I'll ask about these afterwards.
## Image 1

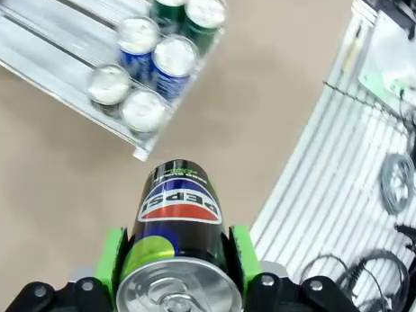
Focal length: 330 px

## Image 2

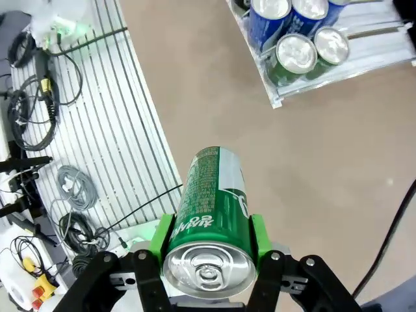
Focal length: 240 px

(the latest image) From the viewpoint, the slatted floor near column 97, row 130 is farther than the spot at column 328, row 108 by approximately 208 millimeters.
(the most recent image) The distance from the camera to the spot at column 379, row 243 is 396 millimeters.
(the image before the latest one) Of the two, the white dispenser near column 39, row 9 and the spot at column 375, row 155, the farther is the spot at column 375, row 155.
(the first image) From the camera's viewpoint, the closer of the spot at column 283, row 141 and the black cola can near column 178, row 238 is the black cola can near column 178, row 238.
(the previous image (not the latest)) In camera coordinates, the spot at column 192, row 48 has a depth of 369 millimeters.
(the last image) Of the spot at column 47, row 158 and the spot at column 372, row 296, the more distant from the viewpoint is the spot at column 47, row 158.
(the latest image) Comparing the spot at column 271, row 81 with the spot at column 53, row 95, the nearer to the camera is the spot at column 271, row 81.
